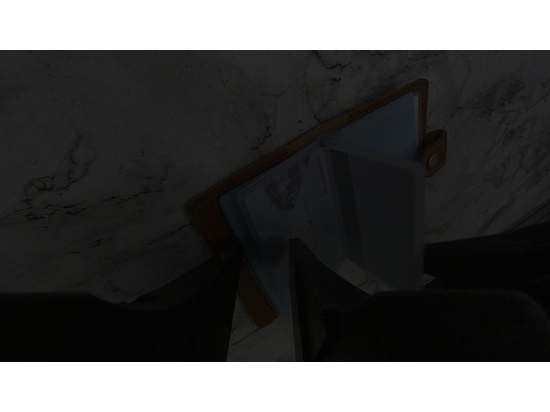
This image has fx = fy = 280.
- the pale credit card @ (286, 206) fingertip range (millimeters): 23
